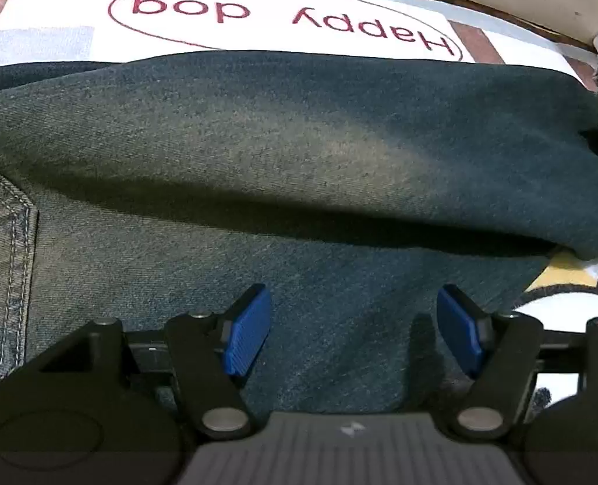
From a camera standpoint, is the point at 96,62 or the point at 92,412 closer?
the point at 92,412

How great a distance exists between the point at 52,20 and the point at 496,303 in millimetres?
308

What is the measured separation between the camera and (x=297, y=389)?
157 mm

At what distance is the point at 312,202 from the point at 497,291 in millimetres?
108

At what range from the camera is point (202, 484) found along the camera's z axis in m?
0.052

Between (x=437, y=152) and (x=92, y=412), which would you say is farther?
(x=437, y=152)

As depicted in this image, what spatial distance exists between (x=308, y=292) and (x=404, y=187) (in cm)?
6.0

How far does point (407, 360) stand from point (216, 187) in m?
0.104

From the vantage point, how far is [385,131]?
193 mm

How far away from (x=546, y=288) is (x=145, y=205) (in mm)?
214

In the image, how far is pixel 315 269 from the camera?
182 mm

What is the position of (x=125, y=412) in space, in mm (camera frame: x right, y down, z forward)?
(-29, 28, 65)

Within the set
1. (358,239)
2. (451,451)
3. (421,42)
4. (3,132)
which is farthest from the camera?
(421,42)

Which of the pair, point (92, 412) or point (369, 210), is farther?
point (369, 210)

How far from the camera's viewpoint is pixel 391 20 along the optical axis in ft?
1.059

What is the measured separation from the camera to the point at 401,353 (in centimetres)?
17.3

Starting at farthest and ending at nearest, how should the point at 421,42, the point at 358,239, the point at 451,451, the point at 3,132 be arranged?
1. the point at 421,42
2. the point at 358,239
3. the point at 3,132
4. the point at 451,451

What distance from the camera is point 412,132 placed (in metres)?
0.196

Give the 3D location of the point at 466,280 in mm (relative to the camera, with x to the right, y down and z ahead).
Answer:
(81, 19, 200)

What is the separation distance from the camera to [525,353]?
8.1 centimetres

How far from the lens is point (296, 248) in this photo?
0.182 m

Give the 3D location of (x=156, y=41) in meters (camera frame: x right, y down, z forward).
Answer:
(-0.088, -0.117, 0.231)

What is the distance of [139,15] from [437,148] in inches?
7.97
